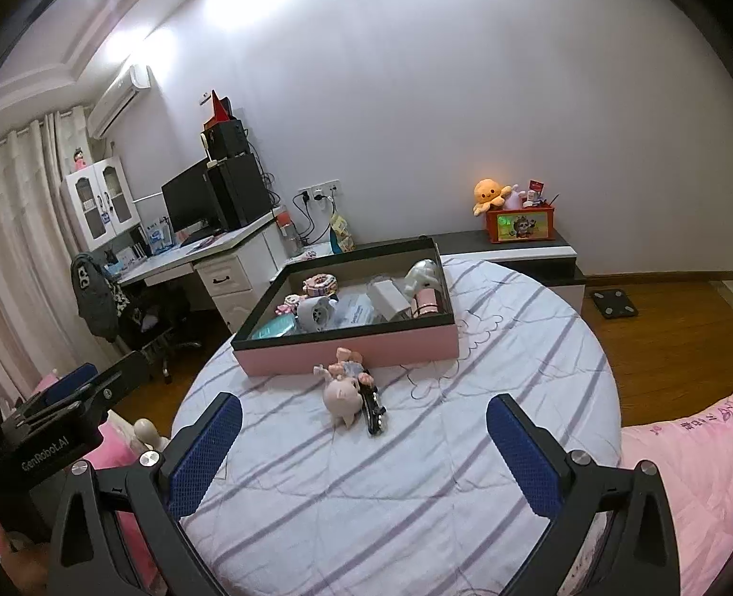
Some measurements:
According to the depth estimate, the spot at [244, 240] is 1332 millimetres from the camera.
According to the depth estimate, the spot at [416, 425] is 253 millimetres from the camera.
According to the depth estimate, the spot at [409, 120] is 1246 millimetres from the camera.
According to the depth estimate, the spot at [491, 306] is 374 millimetres from the camera.
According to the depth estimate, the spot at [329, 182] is 1510 millimetres from the camera.
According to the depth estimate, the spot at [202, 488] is 67 millimetres from the camera.
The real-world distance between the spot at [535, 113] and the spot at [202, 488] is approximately 1647 millimetres.
